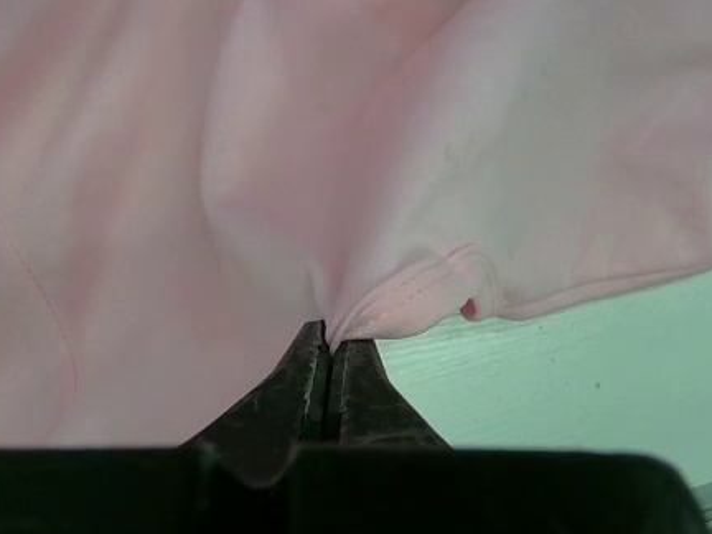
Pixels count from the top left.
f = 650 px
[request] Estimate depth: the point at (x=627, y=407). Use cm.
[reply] 31.4cm
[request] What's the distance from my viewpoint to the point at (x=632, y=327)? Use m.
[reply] 0.309m
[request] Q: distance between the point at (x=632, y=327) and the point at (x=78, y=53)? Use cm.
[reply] 26.9cm
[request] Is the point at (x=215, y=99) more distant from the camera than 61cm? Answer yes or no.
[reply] no
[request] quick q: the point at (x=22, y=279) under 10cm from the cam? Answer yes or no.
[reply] no
